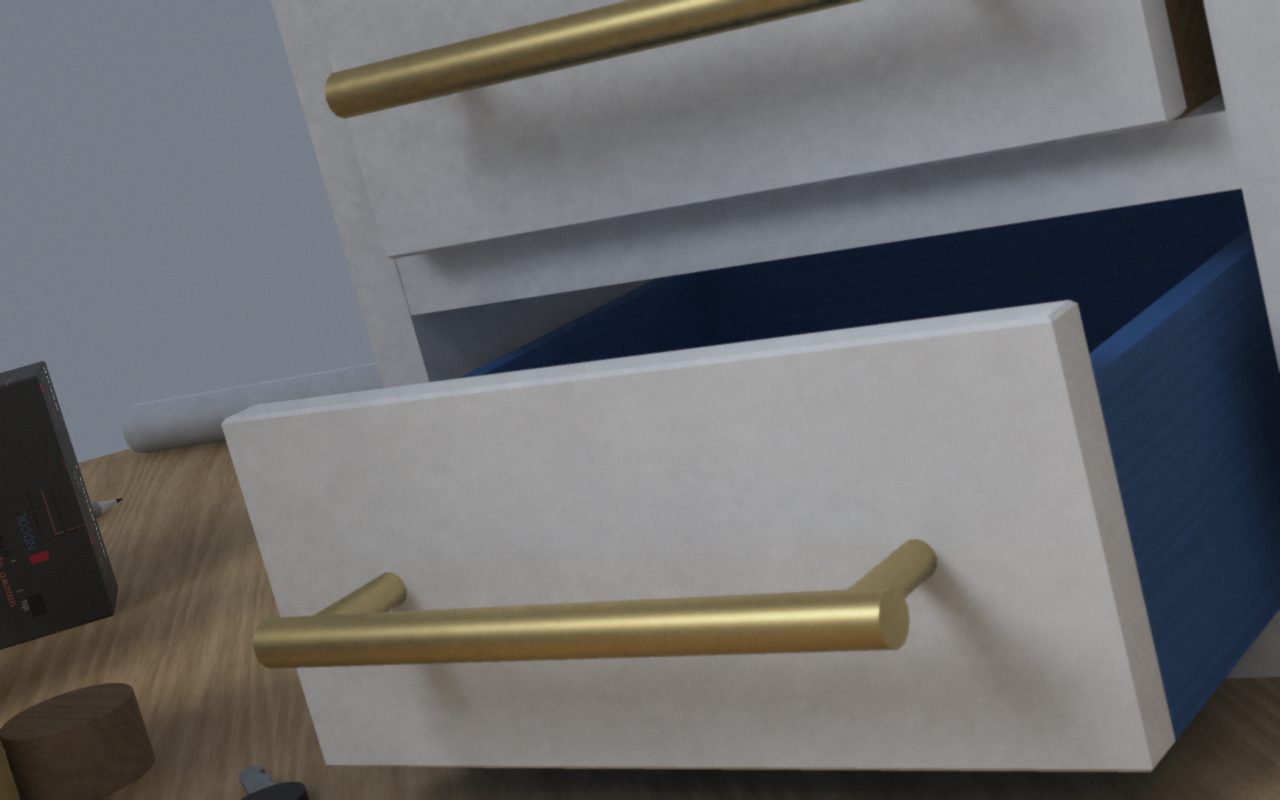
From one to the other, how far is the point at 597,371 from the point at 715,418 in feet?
0.094

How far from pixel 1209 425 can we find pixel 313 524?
19.8 centimetres

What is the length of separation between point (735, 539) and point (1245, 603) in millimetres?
107

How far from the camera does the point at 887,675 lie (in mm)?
428

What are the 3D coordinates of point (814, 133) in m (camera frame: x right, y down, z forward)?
(0.038, -0.058, 0.481)

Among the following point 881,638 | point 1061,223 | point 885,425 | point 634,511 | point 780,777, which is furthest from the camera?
point 1061,223

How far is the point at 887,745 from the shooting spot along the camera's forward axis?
0.434 meters

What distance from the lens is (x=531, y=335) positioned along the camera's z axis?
2.020 ft

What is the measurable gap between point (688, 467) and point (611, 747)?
0.072 m

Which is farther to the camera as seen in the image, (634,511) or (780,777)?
(780,777)

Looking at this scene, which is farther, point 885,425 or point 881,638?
point 885,425

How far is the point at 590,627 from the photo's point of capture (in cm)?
41.9

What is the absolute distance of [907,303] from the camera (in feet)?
2.032

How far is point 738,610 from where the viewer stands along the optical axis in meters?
0.400

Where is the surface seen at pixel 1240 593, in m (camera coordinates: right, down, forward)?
(0.122, 0.039, 0.451)

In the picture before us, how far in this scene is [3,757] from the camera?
59.3cm

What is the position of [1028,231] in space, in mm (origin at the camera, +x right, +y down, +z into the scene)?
(104, -45, 593)

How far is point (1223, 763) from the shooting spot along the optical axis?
441 mm

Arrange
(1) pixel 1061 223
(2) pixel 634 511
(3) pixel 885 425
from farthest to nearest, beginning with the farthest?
(1) pixel 1061 223 > (2) pixel 634 511 > (3) pixel 885 425

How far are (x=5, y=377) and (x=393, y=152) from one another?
308 mm

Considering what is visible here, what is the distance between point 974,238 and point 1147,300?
5.1cm

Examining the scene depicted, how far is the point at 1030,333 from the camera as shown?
0.389m

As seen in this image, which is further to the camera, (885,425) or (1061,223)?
(1061,223)
